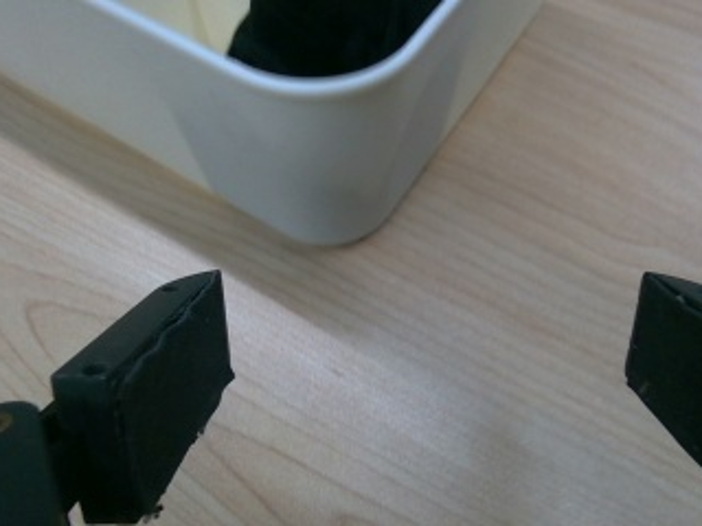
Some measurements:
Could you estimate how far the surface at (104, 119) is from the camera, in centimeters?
Estimated at 17.5cm.
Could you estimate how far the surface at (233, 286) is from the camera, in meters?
Roughly 0.161m.
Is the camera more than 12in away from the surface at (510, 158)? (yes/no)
no
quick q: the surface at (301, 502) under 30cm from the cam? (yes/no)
yes
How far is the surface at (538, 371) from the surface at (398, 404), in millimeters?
About 45mm apart.
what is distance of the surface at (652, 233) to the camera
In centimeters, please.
Depth: 16.6cm.
